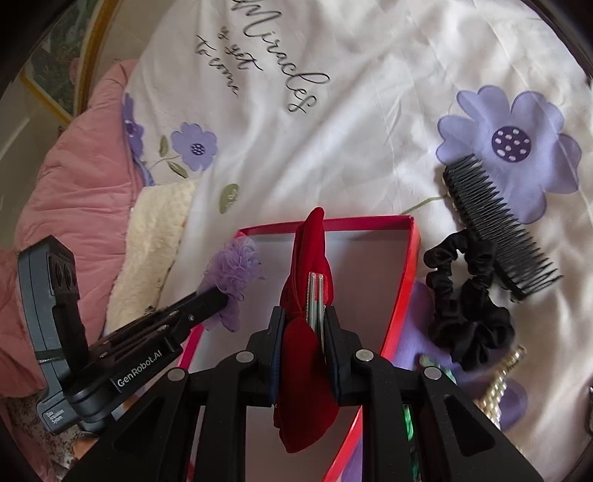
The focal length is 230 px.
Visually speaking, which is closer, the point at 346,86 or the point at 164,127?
the point at 346,86

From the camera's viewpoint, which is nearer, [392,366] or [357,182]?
[392,366]

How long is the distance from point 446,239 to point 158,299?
0.493m

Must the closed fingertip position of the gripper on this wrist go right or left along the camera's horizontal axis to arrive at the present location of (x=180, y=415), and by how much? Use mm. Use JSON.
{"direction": "left", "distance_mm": 37}

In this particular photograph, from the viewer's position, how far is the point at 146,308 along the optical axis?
37.6 centimetres

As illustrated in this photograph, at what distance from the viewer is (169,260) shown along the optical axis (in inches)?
17.00

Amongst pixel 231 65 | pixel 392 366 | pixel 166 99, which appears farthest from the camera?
pixel 166 99

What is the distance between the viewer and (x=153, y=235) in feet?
1.517

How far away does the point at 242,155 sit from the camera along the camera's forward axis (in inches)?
14.54

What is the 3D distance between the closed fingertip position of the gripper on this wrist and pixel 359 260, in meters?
0.071

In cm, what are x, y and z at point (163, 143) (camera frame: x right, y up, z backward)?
(-34.4, 27.5, -44.2)

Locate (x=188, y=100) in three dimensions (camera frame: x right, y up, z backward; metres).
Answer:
(-0.224, 0.302, -0.332)

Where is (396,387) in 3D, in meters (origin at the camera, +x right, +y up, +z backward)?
(0.029, -0.041, -0.058)

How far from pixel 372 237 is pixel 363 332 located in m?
0.073

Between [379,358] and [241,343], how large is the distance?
0.557 ft

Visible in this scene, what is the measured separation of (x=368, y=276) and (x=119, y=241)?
0.661m

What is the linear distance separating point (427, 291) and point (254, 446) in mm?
188

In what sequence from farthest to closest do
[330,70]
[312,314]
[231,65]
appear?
[231,65], [330,70], [312,314]

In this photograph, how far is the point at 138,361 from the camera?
83 millimetres

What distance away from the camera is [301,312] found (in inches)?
4.20

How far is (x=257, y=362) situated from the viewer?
7.4cm

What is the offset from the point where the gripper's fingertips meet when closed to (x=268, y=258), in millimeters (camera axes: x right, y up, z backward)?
(-37, 31, -118)

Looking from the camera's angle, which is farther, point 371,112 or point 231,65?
point 231,65

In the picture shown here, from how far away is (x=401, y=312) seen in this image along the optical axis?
0.123 meters

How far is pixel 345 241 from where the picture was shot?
7.47 inches

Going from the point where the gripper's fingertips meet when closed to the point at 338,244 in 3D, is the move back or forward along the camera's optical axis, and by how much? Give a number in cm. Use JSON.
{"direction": "forward", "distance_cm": 6.4}

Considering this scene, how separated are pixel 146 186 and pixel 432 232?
741 millimetres
